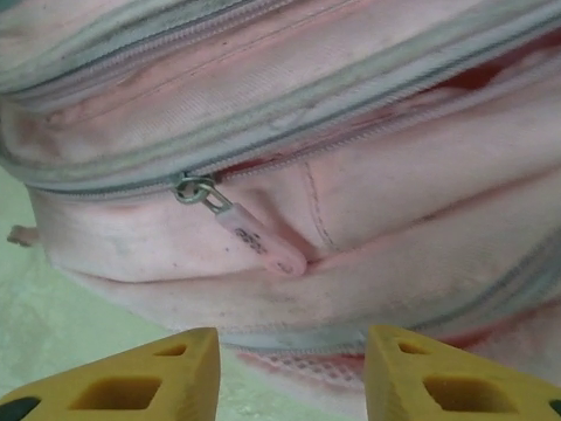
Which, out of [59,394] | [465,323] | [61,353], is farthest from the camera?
[61,353]

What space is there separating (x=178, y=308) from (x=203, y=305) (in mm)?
10

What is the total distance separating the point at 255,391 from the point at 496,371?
0.17 meters

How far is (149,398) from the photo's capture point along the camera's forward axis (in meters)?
0.08

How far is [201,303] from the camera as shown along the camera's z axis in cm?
14.8

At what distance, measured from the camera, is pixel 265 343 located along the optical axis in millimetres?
139

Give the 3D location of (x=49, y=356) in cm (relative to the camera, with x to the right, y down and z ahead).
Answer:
(-14.8, 9.3, 30.1)

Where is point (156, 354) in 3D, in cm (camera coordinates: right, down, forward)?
(-2.1, 2.5, 8.0)

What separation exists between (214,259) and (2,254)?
0.28 m

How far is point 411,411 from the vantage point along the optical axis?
6.4 centimetres

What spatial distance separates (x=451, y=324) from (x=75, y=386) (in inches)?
3.62

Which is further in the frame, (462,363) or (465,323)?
(465,323)

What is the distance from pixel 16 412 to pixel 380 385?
2.24 inches

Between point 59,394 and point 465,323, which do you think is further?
point 465,323

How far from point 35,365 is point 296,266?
0.25 meters

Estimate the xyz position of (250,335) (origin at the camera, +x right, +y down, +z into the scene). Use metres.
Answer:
(-0.009, 0.037, 0.140)

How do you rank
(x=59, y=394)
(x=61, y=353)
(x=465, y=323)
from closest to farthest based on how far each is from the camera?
(x=59, y=394) < (x=465, y=323) < (x=61, y=353)

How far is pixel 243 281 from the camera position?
14.4cm

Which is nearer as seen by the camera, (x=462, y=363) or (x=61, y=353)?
(x=462, y=363)

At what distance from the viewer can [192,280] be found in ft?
0.49

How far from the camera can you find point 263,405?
217mm

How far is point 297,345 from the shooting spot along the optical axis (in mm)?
136

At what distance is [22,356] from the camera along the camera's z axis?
0.31 meters
